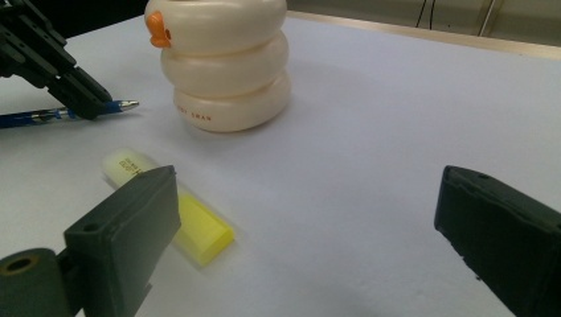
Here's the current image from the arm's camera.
Assess if the highlighter near (x=192, y=221) is at a larger distance from the camera than the pen near (x=40, y=115).
No
From where the camera stands, is the cup near (x=225, y=60) or pixel (x=326, y=89) closer? Use a full sentence.
Between the cup near (x=225, y=60) and pixel (x=326, y=89), the one closer to the camera is the cup near (x=225, y=60).
what is the distance from camera to pixel (x=98, y=19) minus the distance to pixel (x=249, y=296)
Use m. Use a full sentence.
The difference in camera distance, pixel (x=98, y=19) minus pixel (x=249, y=296), is 0.516 m.
depth of pixel (x=220, y=93) relative to pixel (x=465, y=278), how much more
Use m. Use a full sentence.
The depth offset of pixel (x=220, y=93) relative to pixel (x=465, y=278) is 0.072 m.
Which of pixel (x=446, y=31) and pixel (x=352, y=222) is at the front, depth-wise? Use a full sentence.
Comparing pixel (x=446, y=31) with pixel (x=352, y=222), the nearer to the camera is pixel (x=352, y=222).
